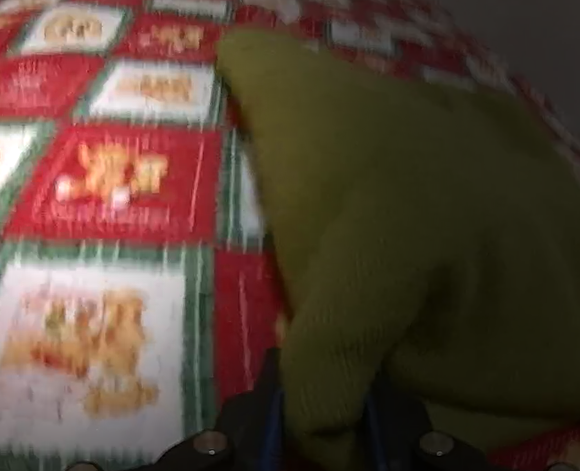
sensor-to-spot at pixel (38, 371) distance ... 11.5 centimeters
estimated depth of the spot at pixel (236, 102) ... 25.5 centimeters
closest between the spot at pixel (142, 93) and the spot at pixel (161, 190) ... the spot at pixel (161, 190)
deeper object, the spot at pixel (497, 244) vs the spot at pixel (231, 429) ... the spot at pixel (497, 244)
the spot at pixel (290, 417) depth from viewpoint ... 10.0 centimeters
